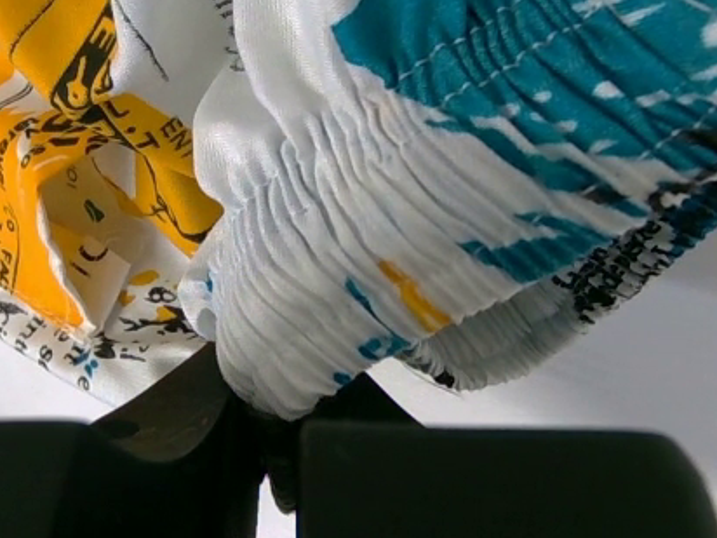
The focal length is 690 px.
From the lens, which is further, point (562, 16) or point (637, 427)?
point (637, 427)

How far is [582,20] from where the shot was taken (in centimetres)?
6.6

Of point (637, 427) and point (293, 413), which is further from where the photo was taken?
point (637, 427)

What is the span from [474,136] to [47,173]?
0.341ft

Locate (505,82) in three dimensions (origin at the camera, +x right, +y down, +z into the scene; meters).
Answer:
(0.015, -0.019, 0.070)

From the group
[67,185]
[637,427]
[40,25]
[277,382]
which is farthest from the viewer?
[637,427]

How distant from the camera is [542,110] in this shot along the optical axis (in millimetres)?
69

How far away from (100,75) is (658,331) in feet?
0.413

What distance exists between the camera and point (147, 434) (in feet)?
0.242

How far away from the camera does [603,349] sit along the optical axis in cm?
16.2

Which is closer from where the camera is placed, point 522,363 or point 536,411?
point 522,363

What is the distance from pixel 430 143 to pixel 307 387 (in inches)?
1.40

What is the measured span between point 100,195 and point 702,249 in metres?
0.126

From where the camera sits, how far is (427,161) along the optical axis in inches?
2.88

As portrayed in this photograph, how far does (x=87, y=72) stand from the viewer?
0.120 meters

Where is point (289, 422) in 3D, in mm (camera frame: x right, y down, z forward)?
(-9, 20, 91)

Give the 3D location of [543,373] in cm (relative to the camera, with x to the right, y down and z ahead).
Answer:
(4.5, 2.5, 17.4)

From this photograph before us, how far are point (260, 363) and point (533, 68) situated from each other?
0.160 ft

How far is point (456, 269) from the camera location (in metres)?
0.078

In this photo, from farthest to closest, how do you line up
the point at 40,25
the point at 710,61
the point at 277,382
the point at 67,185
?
the point at 67,185 > the point at 40,25 > the point at 277,382 > the point at 710,61

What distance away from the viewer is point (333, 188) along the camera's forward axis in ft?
0.257

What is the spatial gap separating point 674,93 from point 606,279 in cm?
3.7

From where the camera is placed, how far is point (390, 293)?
8.0 centimetres
